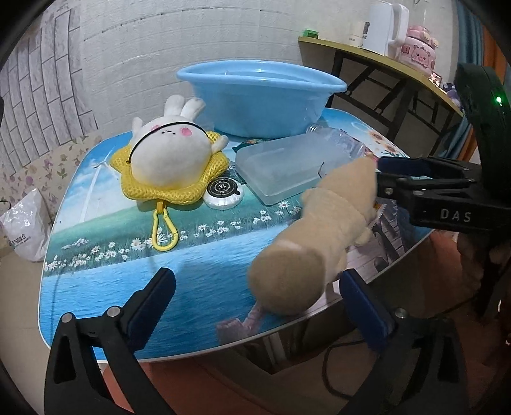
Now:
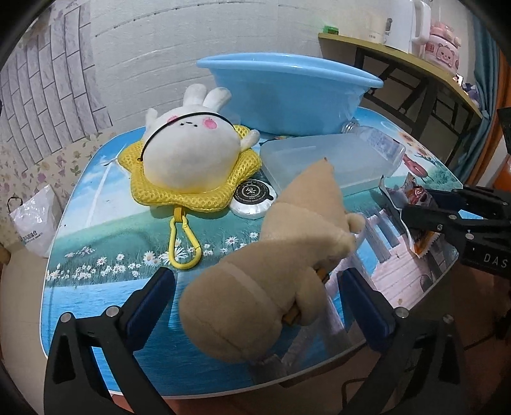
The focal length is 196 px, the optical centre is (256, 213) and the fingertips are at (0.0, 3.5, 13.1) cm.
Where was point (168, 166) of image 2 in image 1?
[152, 167]
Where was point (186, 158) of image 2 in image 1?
[167, 160]
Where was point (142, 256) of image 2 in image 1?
[130, 242]
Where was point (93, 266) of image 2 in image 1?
[88, 254]
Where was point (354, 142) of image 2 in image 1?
[317, 142]
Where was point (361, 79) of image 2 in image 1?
[323, 87]
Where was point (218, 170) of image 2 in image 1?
[192, 170]
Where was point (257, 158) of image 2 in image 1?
[225, 159]
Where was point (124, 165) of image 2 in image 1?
[114, 166]
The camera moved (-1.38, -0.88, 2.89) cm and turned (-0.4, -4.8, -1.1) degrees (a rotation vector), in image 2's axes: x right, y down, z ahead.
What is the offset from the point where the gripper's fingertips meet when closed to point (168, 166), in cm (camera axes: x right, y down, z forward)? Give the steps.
Match in image 1: (152, 167)
Lens distortion: too large to triangulate
Estimated depth ≈ 11.9 cm
Right of the camera ≈ -5.9 cm
Down from the camera ≈ -3.2 cm
Offset = (right, down, depth) − fingertips = (-5.9, -3.2, 11.9) − (0.0, 3.5, 13.1) = (-5.9, -6.7, -1.2) cm
Would the fingertips close on that exact spot? no
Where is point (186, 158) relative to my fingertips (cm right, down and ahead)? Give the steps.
Match in image 1: (167, 160)
Lens distortion: too large to triangulate
Estimated depth ≈ 12.1 cm
Right of the camera ≈ -4.7 cm
Down from the camera ≈ -3.6 cm
Offset = (right, down, depth) − fingertips = (-4.7, -3.6, 12.1) − (0.0, 3.5, 13.1) = (-4.7, -7.1, -1.0) cm
Would the fingertips close on that exact spot? no
